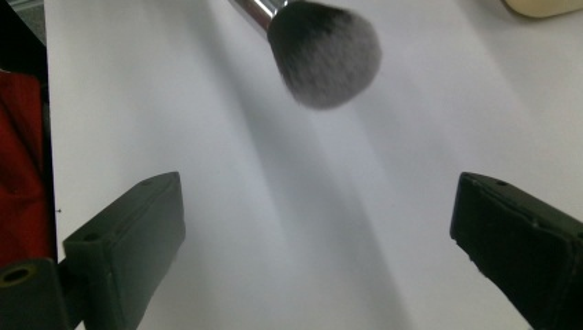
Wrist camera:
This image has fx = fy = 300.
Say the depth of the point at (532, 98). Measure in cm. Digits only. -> 17.6
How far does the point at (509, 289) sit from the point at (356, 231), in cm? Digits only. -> 8.7
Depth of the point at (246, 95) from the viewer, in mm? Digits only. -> 182
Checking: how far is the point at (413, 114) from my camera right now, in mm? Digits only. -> 175
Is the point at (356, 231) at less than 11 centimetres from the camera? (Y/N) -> N
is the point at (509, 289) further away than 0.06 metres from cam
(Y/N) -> Y
